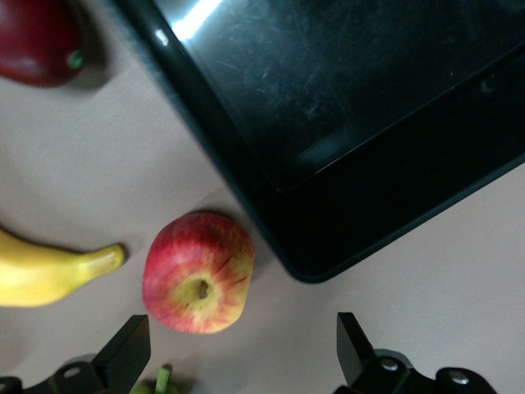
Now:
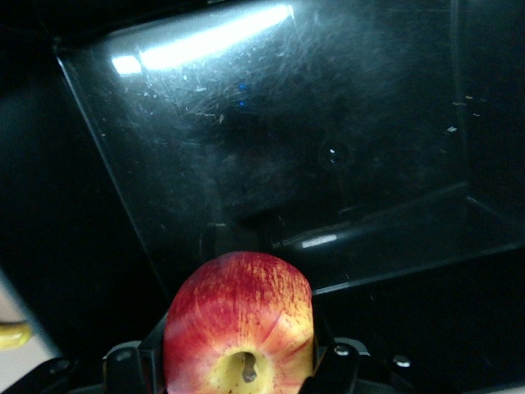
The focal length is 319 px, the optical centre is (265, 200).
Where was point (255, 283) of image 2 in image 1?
moved
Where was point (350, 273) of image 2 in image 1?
[460, 64]
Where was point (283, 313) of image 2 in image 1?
moved
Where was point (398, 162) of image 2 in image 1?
out of view
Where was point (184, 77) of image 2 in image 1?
out of view
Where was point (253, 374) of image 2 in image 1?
moved
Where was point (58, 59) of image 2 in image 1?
out of view
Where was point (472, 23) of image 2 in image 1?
out of view
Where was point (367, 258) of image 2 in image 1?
[474, 36]
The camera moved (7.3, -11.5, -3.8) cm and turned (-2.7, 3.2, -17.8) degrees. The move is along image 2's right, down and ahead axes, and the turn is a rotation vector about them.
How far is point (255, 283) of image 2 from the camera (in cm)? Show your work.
Match in image 1: it moved, so can't triangulate
Depth by eye ≈ 13.1 cm
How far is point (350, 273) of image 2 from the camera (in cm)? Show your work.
Match in image 1: (460, 64)
Lens distortion: small
Corrected for the turn = (460, 64) rotated by (2.7, -3.2, 17.8) degrees = (473, 114)
Disparity in y = 114 − 273 = -159 px
Pixels from centre = 114 − 200 = -86 px
Depth = (focal length × move down − pixels from centre × move ahead) ÷ disparity = (319 × (-11.5) − (-86) × (-3.8)) ÷ (-159) = (-3668.5 − 326.8) ÷ (-159) = -3995.3 ÷ (-159) = 25.1 cm
